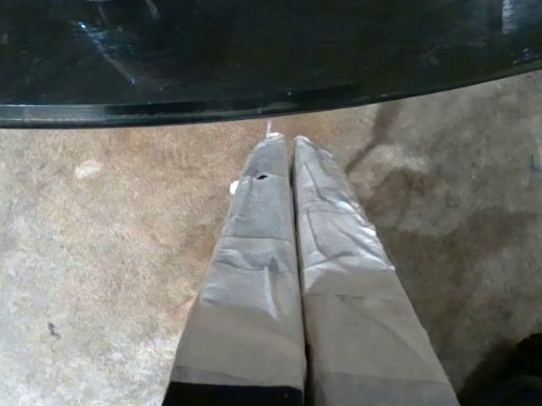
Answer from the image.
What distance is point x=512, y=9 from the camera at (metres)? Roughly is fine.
About 0.13 m.

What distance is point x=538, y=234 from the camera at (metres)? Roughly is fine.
About 0.59 m.

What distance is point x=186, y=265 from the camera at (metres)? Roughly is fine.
About 0.56 m.

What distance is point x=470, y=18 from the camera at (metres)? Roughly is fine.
About 0.13 m.

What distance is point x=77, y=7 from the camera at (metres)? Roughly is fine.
About 0.12 m.

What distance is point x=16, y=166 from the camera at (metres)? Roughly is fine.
About 0.54 m.

